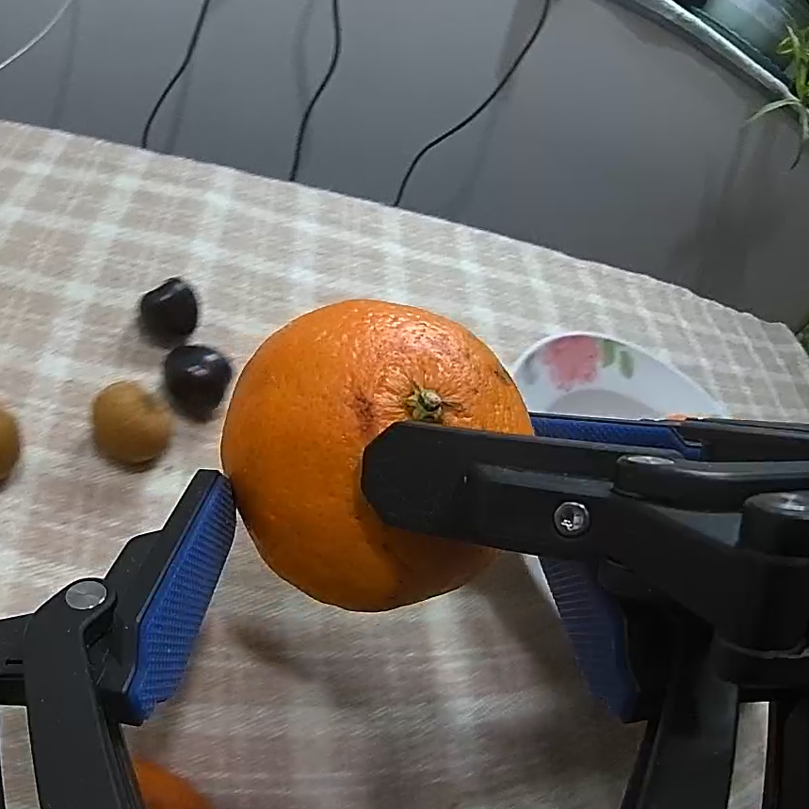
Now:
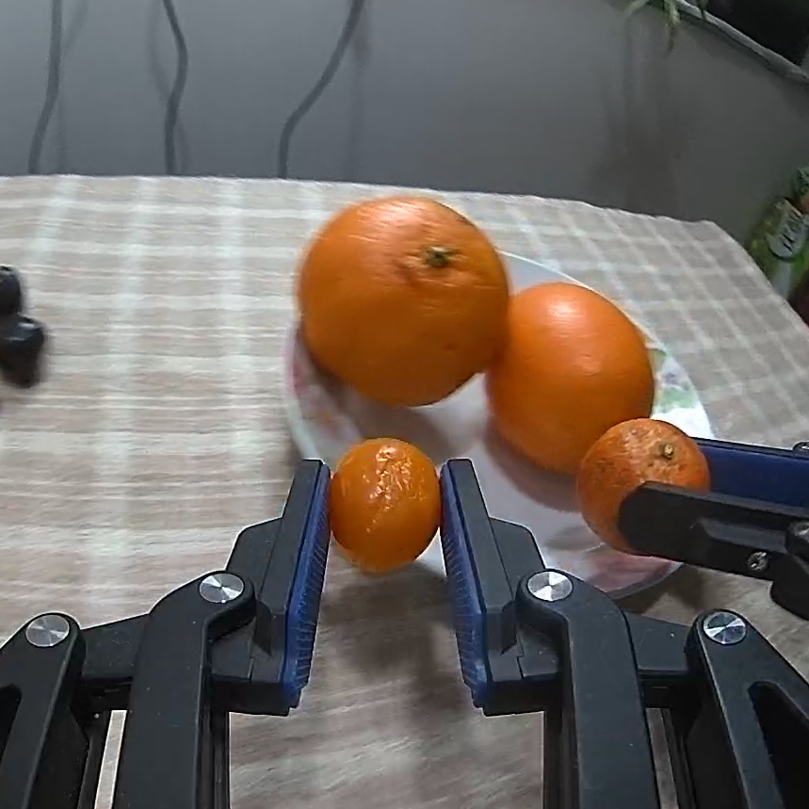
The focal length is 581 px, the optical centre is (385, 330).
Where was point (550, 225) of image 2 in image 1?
[662, 313]
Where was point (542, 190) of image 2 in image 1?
[631, 255]
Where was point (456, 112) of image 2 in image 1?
[576, 167]
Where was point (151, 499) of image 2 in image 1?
hidden
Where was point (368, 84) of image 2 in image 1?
[504, 122]
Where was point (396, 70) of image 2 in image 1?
[534, 115]
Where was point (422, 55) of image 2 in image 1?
[561, 106]
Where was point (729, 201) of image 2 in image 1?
[790, 295]
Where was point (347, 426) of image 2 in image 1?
hidden
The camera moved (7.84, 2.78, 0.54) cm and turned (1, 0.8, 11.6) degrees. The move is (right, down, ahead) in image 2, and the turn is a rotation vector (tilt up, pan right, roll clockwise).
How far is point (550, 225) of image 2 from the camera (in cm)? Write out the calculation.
Match in image 1: (662, 313)
Lens distortion: too large to triangulate
Depth by eye ≈ 40.0 cm
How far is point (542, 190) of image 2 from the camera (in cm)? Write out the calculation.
Match in image 1: (631, 255)
Lens distortion: too large to triangulate
Depth by eye ≈ 64.9 cm
